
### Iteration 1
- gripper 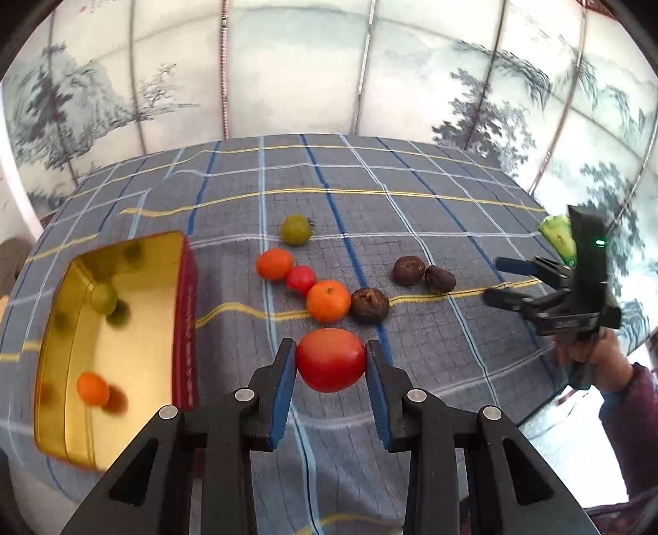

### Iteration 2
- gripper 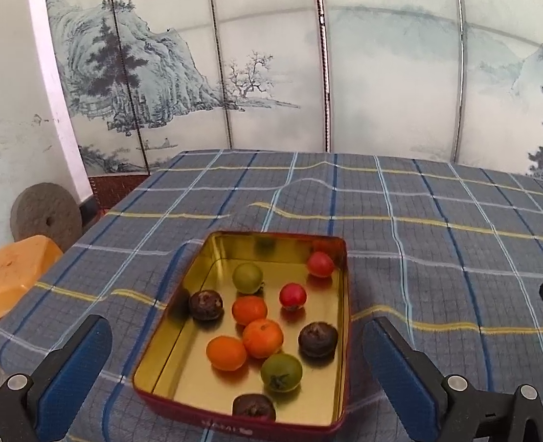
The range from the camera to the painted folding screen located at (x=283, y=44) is 95.4 cm.
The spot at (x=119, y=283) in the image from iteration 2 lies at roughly 37.9 cm from the camera.
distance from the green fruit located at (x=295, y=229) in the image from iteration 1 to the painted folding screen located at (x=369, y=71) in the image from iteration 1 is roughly 83.4 cm
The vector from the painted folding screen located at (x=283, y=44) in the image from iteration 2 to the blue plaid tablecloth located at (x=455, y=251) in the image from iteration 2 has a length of 90.2 cm.
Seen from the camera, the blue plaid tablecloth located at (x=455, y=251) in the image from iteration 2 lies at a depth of 40.0 cm.
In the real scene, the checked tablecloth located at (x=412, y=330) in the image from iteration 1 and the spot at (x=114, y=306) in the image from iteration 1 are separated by 32.1 cm, point to point.
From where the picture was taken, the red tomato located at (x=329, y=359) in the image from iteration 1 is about 10.5 cm away.
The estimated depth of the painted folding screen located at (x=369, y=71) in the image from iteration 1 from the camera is 73.7 cm.
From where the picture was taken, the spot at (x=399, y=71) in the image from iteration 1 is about 72.4 cm away.
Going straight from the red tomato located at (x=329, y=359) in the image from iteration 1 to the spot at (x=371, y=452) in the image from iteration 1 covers 12.3 cm.
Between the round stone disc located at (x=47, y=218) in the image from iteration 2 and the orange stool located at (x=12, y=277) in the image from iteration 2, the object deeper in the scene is the round stone disc.
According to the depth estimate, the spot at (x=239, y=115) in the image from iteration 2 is 123.0 cm from the camera.
